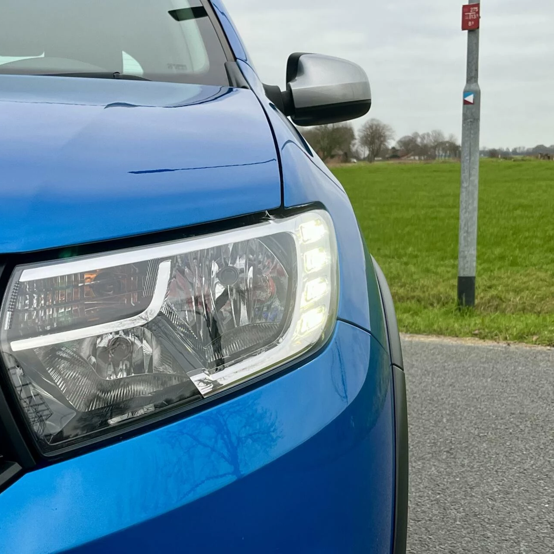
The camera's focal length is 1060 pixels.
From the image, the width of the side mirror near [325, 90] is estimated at 0.19 meters.
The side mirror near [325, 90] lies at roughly 2.43 meters from the camera.
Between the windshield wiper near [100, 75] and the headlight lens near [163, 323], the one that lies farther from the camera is the windshield wiper.
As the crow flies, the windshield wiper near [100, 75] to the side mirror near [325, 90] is 0.56 meters.
